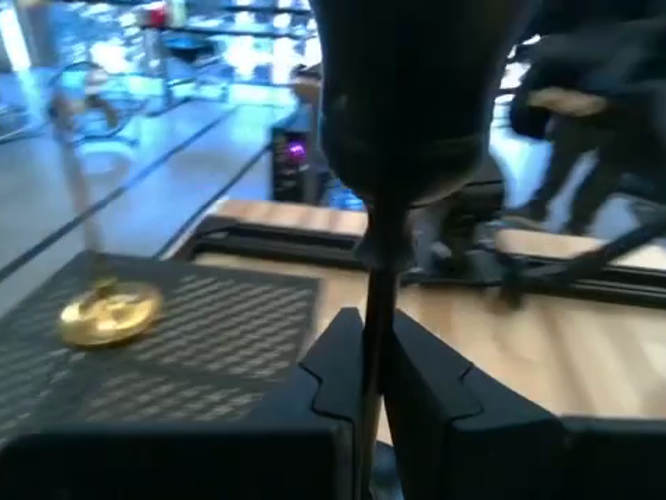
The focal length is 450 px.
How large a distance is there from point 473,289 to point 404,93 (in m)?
0.58

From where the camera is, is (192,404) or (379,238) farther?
(192,404)

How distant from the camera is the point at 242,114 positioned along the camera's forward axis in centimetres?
450.0

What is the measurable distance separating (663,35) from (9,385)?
459mm

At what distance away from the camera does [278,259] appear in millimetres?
658

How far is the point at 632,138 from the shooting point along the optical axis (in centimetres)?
28.5

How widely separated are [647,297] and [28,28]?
4.65m

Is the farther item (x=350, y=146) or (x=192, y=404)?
(x=192, y=404)

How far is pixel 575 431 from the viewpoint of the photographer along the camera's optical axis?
3.5 cm

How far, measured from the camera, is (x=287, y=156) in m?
2.45

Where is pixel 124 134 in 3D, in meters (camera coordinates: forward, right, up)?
(3.779, -1.762, 0.978)

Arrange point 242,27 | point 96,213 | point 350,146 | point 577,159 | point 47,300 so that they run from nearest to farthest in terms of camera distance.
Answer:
1. point 350,146
2. point 577,159
3. point 47,300
4. point 96,213
5. point 242,27

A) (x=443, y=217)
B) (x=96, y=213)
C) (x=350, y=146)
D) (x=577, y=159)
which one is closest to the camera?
(x=350, y=146)

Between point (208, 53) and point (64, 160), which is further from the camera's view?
point (208, 53)

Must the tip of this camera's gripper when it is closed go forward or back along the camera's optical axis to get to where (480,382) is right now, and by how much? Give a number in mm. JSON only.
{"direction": "back", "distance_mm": 41}

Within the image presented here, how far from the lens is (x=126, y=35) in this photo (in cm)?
377.8

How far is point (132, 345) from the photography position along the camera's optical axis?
0.30m

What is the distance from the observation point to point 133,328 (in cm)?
30.9

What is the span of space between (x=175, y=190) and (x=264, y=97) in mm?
1939

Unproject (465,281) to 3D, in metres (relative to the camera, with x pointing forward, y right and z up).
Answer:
(0.601, 0.177, -0.042)

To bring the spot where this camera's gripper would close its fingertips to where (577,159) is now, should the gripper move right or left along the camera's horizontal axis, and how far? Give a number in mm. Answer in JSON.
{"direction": "right", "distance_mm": 159}

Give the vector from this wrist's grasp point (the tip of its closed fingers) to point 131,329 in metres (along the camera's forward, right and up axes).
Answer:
(0.198, -0.149, -0.035)

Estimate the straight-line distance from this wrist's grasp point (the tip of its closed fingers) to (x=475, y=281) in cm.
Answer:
52.0

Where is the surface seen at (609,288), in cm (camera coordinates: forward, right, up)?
(59.9, 37.2, -5.1)

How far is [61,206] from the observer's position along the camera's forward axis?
8.790 feet

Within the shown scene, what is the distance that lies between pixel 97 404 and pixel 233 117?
4.50m

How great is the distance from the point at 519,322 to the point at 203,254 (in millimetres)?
442
